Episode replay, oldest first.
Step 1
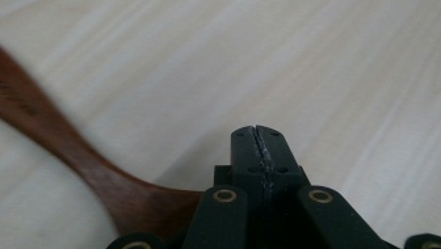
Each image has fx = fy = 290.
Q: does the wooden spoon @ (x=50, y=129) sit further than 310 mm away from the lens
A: no
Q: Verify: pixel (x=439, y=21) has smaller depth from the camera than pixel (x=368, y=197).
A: no
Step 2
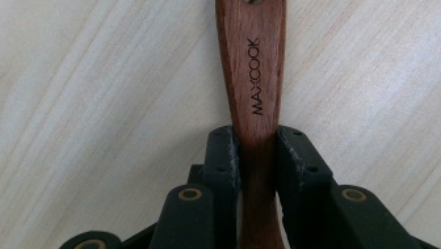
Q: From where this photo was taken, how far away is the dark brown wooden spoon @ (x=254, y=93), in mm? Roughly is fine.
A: 87 mm
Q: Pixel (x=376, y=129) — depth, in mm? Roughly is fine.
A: 109 mm
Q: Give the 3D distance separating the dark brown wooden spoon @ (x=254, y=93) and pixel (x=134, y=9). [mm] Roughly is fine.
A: 58 mm
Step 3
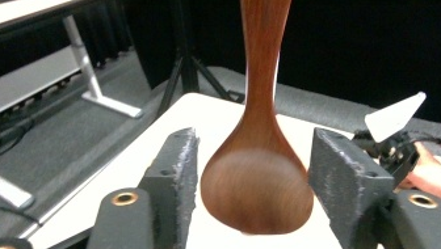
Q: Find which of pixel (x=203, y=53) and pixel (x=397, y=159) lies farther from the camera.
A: pixel (x=203, y=53)
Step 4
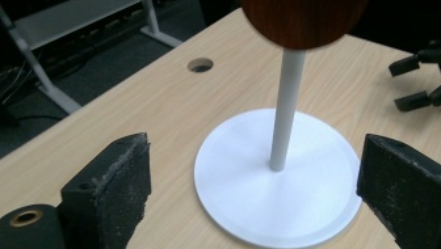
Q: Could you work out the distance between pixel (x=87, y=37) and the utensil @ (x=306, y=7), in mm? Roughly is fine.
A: 2194 mm
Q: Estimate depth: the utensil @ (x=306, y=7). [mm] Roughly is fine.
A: 161 mm
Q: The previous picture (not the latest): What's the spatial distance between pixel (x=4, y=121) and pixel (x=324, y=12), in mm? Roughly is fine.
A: 1973 mm
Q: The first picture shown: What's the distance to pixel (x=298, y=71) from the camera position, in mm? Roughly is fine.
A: 151 mm
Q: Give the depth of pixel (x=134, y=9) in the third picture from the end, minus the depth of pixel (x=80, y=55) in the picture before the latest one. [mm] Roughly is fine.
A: -1592 mm
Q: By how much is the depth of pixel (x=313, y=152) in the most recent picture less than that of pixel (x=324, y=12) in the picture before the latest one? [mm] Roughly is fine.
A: 955 mm
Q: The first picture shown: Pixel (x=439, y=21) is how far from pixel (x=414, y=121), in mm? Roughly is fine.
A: 73 mm
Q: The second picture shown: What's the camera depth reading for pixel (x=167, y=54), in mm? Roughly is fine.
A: 109 mm
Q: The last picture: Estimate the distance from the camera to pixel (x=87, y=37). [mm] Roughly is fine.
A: 2044 mm
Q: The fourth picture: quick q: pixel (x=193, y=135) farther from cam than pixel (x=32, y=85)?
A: no
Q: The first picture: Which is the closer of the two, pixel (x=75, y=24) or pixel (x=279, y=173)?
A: pixel (x=279, y=173)
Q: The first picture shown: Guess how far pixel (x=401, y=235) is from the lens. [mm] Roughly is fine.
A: 127 mm
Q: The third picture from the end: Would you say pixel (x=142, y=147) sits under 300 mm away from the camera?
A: yes
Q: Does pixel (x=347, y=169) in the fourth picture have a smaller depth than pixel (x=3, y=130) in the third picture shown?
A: yes
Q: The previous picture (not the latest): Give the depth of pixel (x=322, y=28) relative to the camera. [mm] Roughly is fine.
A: 1373 mm
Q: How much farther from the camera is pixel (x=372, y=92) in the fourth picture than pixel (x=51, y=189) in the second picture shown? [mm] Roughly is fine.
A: 343 mm
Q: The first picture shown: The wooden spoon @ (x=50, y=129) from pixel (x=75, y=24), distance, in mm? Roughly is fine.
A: 57 mm
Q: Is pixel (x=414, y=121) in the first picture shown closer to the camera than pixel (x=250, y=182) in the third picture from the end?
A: no
